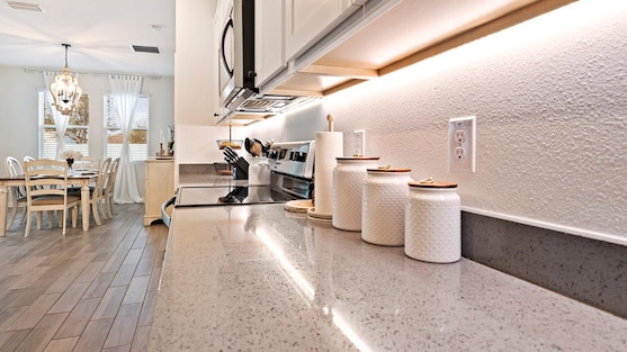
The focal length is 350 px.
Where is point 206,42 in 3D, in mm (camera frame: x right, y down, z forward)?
(-1000, -1251, 3184)

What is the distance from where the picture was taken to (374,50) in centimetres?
80

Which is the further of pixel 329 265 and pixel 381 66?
pixel 381 66

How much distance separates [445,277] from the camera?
23.8 inches

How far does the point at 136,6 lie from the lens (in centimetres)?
360

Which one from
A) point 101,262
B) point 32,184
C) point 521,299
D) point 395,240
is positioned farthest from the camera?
point 32,184

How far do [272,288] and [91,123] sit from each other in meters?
7.21

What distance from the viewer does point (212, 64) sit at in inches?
125

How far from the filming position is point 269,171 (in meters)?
2.08

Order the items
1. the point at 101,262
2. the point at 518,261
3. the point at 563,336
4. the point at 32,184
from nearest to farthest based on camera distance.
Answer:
the point at 563,336 < the point at 518,261 < the point at 101,262 < the point at 32,184

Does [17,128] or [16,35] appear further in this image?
[17,128]

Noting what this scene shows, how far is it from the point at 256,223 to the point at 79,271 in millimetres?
2554

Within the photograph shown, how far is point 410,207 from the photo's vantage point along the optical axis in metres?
0.69

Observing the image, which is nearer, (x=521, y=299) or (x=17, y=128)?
(x=521, y=299)

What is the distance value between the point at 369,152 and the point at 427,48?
0.38 metres

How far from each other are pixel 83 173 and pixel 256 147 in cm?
385

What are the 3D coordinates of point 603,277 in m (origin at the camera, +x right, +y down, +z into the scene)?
(0.41, 0.14, 0.50)

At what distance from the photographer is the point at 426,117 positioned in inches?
33.6

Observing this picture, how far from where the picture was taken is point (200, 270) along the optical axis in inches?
24.4

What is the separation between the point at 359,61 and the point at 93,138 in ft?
22.7

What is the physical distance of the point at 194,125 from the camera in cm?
316

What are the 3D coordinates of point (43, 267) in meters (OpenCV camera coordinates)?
(-2.28, 0.77, 2.88)

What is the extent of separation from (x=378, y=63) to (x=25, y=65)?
7368mm
